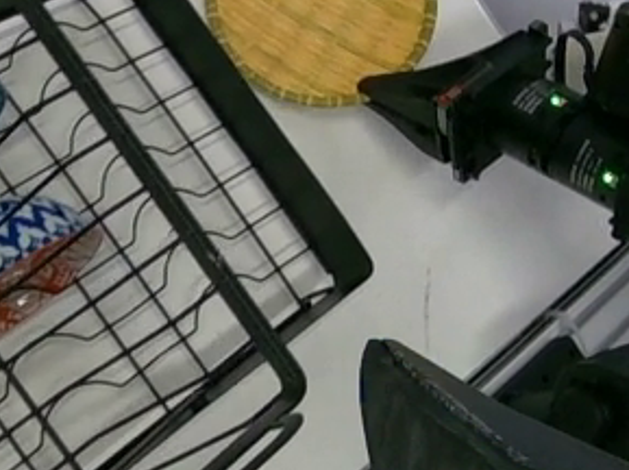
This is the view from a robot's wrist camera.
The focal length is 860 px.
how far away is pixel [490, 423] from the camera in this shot roughly 4.1 in
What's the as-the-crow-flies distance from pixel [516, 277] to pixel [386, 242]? roughly 5.1 in
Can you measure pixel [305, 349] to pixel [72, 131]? roughly 8.9 in
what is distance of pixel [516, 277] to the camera roughly 29.3 in
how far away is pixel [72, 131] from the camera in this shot roughly 21.8 in
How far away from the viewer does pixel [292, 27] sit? roughly 26.5 in
